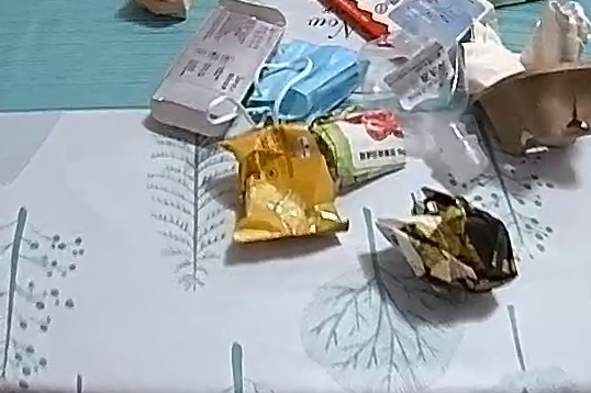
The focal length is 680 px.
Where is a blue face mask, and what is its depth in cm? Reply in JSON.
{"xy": [305, 82], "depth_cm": 46.4}
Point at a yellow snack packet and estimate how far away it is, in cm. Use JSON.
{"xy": [287, 189], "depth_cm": 41.5}
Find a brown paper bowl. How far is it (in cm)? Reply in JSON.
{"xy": [547, 93], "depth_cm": 40.5}
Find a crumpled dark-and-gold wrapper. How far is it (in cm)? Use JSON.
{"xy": [453, 242], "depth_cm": 36.6}
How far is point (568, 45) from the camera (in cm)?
43.1
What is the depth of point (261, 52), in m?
0.500
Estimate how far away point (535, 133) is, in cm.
42.4
